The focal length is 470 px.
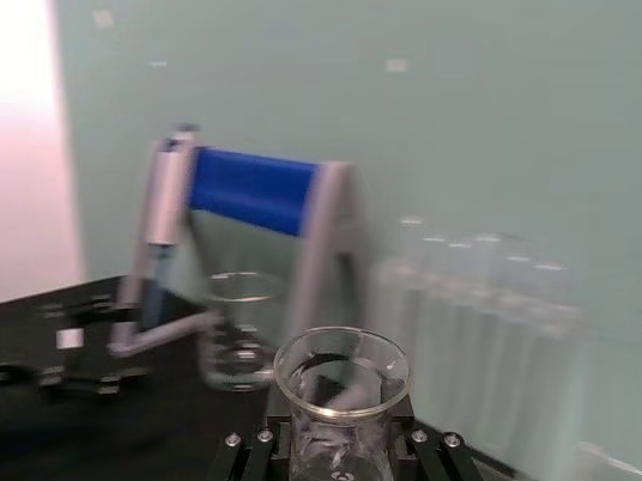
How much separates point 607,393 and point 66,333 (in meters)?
0.44

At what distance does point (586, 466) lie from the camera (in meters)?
0.38

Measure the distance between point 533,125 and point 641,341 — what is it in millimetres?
182

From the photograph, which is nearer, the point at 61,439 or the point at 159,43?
the point at 61,439

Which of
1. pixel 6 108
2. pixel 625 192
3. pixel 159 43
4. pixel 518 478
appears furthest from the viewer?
pixel 6 108

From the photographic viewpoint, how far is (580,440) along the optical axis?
1.281ft

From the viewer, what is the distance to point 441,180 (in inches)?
17.12

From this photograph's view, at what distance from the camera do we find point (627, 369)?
0.36 metres

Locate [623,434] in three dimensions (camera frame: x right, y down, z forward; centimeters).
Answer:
(23.8, 15.3, 36.7)

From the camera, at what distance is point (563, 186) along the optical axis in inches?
14.37

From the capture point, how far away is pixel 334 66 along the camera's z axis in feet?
1.61

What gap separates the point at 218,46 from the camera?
607 millimetres

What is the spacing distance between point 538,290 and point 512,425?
15.6cm

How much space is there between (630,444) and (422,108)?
1.068ft

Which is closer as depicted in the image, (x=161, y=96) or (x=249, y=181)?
(x=249, y=181)

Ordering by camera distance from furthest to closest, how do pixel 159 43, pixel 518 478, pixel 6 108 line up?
1. pixel 6 108
2. pixel 159 43
3. pixel 518 478

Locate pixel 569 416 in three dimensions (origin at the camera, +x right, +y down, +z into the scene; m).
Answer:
(0.210, 0.149, 0.394)

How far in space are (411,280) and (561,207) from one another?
5.13 inches

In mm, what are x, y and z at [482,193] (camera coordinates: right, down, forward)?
(140, -41, 410)

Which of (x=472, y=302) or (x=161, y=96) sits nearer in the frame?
(x=472, y=302)

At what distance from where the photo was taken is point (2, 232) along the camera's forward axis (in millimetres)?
941

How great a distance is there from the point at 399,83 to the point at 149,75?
0.46 metres

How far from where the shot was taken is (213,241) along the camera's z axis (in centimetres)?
69.7
